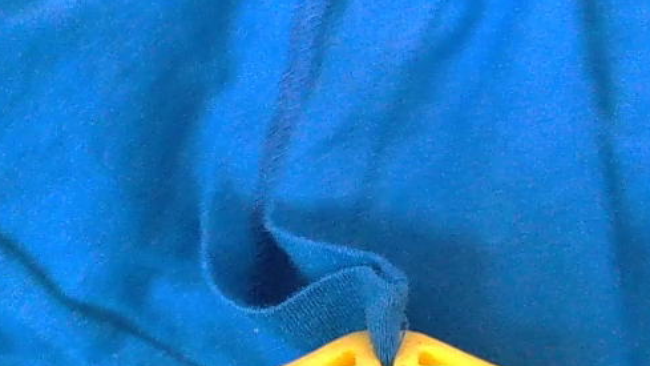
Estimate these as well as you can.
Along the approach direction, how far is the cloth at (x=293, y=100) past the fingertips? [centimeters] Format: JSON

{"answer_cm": 3.8}

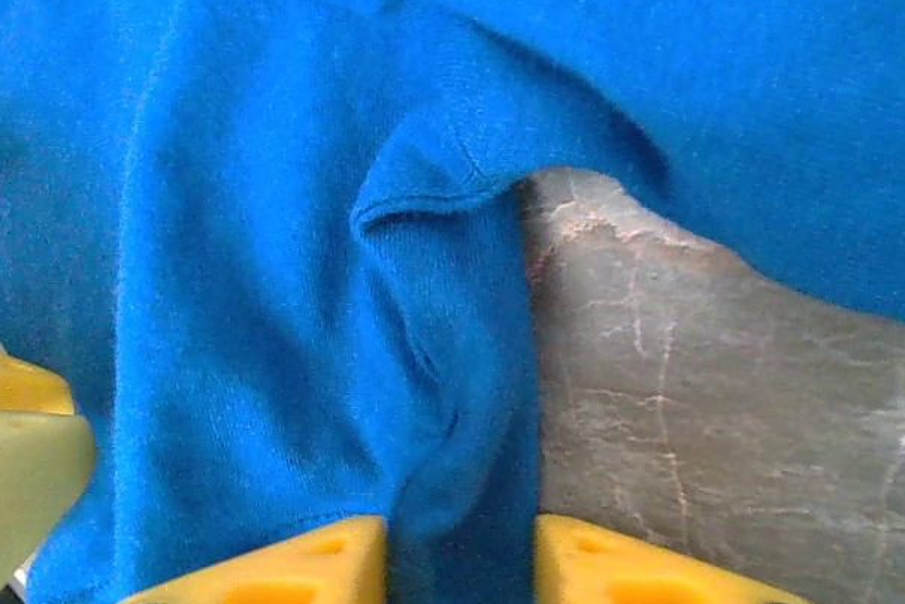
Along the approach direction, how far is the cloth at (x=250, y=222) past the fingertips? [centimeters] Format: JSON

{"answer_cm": 3.0}

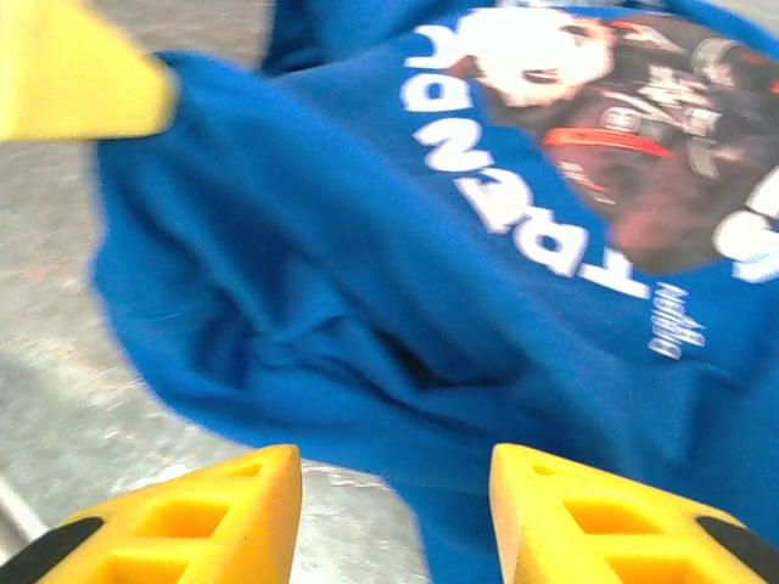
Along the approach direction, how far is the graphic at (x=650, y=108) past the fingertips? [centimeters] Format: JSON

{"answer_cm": 17.2}

